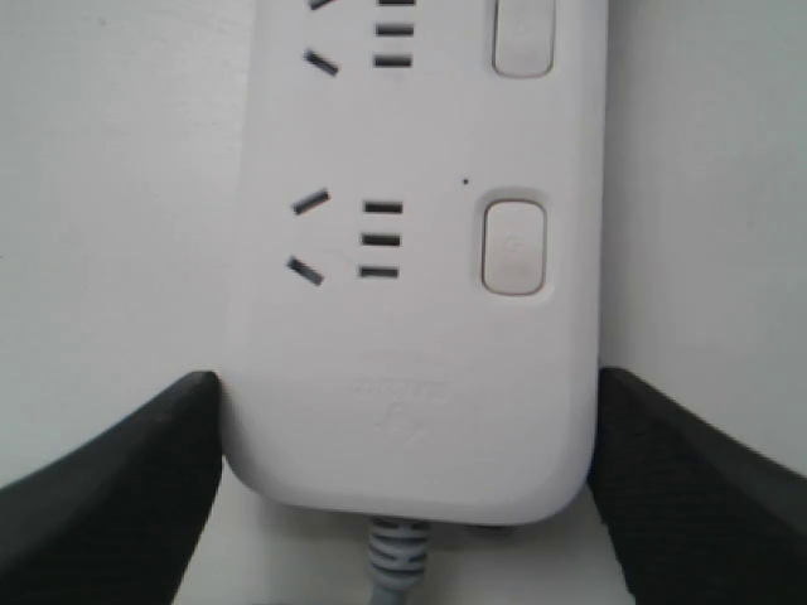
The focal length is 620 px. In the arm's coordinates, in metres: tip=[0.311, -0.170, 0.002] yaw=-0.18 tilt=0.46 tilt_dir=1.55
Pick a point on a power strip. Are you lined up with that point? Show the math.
Power strip: pixel (410, 366)
Going straight down, the gripper lands at: (409, 440)
Gap right in the image ≈ 0.001 m
Gap up in the image ≈ 0.014 m
Image right, in the arm's axes = (cos(yaw), sin(yaw)) = (cos(-0.18), sin(-0.18)) = (0.984, -0.179)
Image up, in the arm's axes = (-sin(yaw), cos(yaw)) = (0.179, 0.984)
Move = gap right * image right + gap up * image up = 0.001 * (0.984, -0.179) + 0.014 * (0.179, 0.984) = (0.003, 0.014) m
Target = tip + move = (0.311, -0.170) + (0.003, 0.014) = (0.314, -0.156) m
Distance to move = sqrt(0.003^2 + 0.014^2) = 0.014 m
Lined up (within 0.02 m)? 0.014 < 0.02, so yes
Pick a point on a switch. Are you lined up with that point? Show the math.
Switch: pixel (525, 22)
Going straight down, the gripper lands at: (409, 440)
Gap right in the image ≈ 0.023 m
Gap up in the image ≈ 0.079 m
Image right, in the arm's axes = (cos(yaw), sin(yaw)) = (cos(-0.18), sin(-0.18)) = (0.984, -0.179)
Image up, in the arm's axes = (-sin(yaw), cos(yaw)) = (0.179, 0.984)
Move = gap right * image right + gap up * image up = 0.023 * (0.984, -0.179) + 0.079 * (0.179, 0.984) = (0.037, 0.074) m
Target = tip + move = (0.311, -0.170) + (0.037, 0.074) = (0.348, -0.096) m
Distance to move = sqrt(0.037^2 + 0.074^2) = 0.083 m
Lined up (within 0.02 m)? 0.083 >= 0.02, so no
